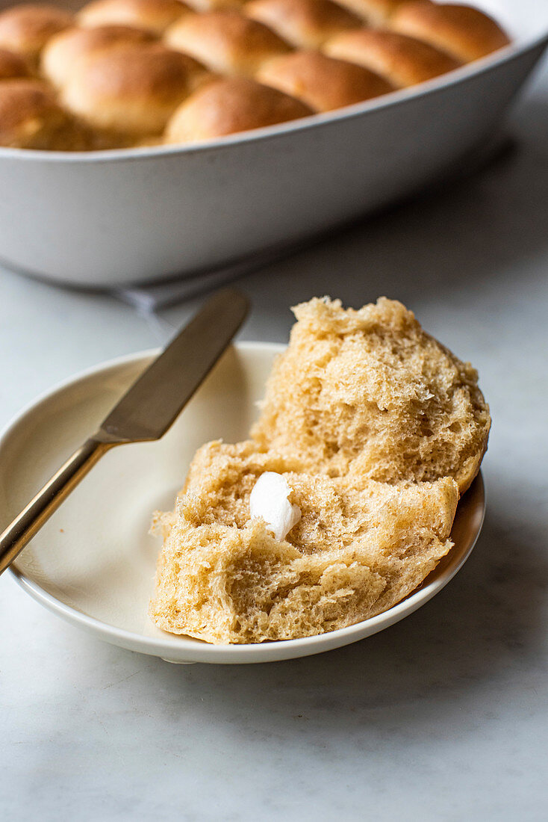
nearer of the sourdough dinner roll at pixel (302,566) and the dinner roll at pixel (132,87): the sourdough dinner roll
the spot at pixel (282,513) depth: 32.4cm
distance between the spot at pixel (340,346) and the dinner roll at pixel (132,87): 19.8cm
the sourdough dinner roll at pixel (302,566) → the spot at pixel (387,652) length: 4.0cm
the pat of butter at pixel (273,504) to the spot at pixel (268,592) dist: 2.7cm
